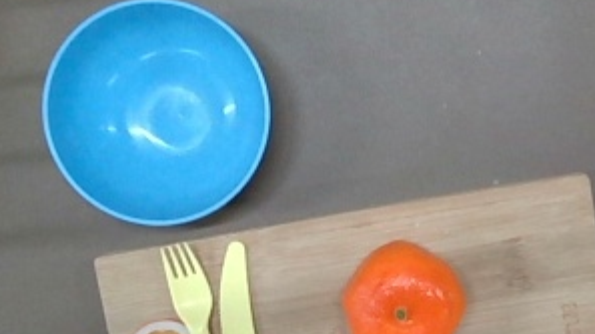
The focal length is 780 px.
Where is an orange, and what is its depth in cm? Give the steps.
Position in the image: (405, 295)
Edge pixels: (351, 278), (454, 329)
Size in pixels = sqrt((454 - 351)^2 + (329 - 278)^2) = 115 px
Actual size ≈ 6.8 cm
Depth = focal length * actual size / size in pixels = 780 * 6.8 / 115 = 46.1 cm
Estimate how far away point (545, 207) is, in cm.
50.8
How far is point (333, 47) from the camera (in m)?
0.510
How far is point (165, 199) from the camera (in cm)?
48.1
